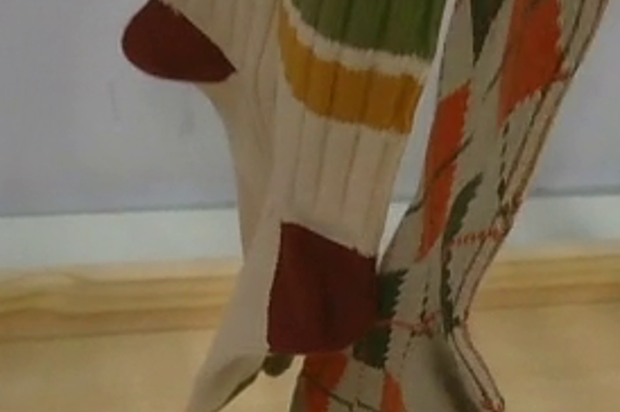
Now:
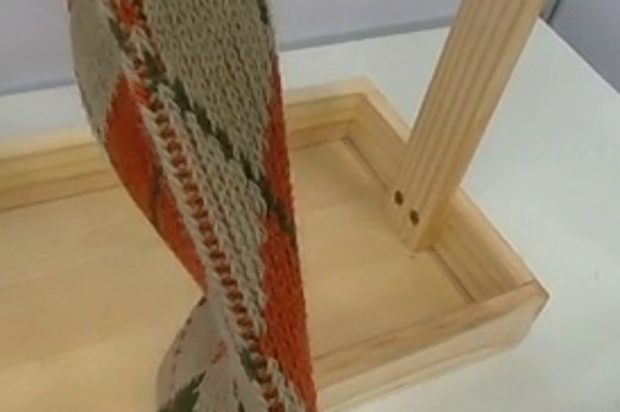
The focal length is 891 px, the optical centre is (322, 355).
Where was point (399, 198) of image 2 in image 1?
out of view
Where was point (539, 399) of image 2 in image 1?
out of view
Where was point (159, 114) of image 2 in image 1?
moved
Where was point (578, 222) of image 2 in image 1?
out of view
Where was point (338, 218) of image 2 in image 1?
out of view
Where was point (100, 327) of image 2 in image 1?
out of view
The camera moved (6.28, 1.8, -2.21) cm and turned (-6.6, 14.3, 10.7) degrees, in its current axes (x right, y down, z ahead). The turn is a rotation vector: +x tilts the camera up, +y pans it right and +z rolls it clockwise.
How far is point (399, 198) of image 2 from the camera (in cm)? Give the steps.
Match in image 1: out of view, so can't triangulate
Depth ≈ 64.7 cm
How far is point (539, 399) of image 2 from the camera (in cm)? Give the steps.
Match in image 1: out of view, so can't triangulate
Depth ≈ 59.9 cm
